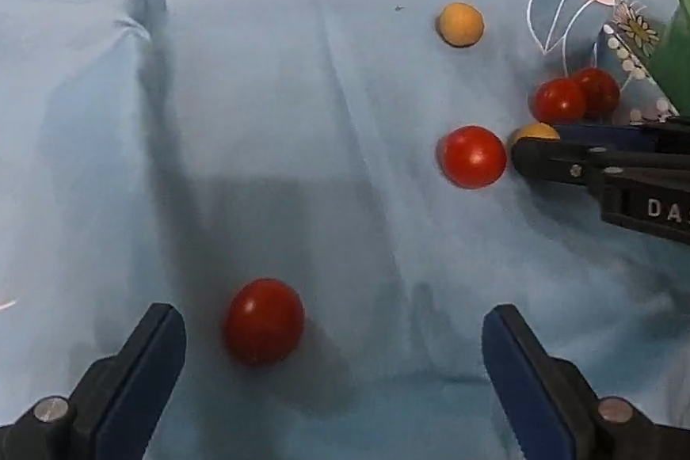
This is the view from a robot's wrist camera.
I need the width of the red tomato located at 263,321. 2.5 centimeters
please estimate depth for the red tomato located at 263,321 14.8 centimeters
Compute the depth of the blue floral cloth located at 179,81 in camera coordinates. 21.7 centimeters
